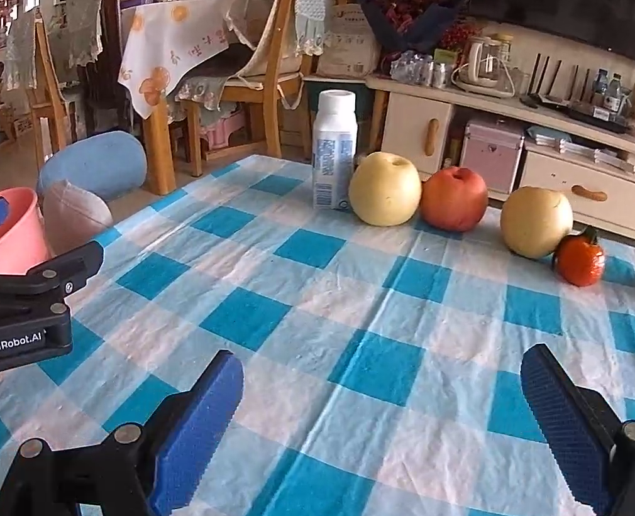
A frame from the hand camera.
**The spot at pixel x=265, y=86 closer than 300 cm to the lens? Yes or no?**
yes

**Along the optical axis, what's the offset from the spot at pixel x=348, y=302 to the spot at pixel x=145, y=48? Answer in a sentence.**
From the camera, the spot at pixel x=145, y=48 is more distant than the spot at pixel x=348, y=302 by 84.2 cm.

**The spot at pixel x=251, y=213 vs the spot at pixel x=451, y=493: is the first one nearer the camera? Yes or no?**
no

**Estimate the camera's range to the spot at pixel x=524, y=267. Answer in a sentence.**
Measured from the camera, the spot at pixel x=524, y=267 is 35.9 cm away.

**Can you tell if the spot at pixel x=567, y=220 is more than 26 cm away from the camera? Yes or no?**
yes

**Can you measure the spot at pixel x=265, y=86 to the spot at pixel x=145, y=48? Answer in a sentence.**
The straight-line distance between the spot at pixel x=265, y=86 and the spot at pixel x=145, y=48 is 49.5 cm.

